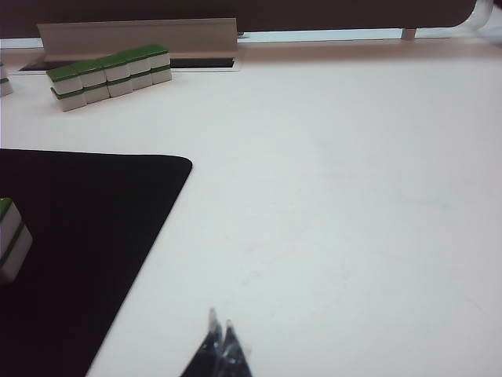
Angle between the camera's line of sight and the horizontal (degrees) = 38
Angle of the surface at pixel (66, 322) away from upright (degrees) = 88
